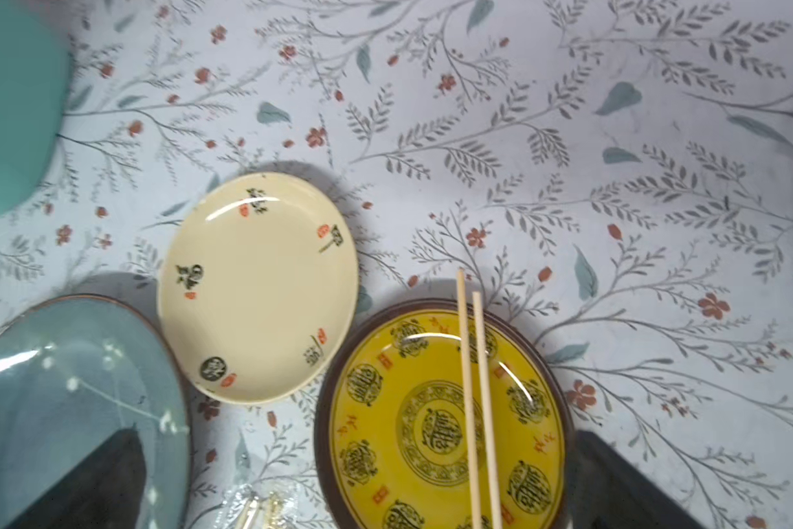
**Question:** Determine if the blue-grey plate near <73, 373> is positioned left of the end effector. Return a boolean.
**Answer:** True

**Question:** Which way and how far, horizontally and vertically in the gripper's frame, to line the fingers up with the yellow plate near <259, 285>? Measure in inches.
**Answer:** Left by 2.9 in; down by 4.0 in.

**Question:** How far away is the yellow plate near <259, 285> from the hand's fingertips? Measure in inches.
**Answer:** 9.4 in.

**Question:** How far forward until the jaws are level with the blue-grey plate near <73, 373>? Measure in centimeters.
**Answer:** 18.0 cm.

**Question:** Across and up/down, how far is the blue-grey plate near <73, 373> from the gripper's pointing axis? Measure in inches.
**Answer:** Left by 8.6 in; down by 6.4 in.

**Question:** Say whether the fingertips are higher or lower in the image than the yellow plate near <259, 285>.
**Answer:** Lower.

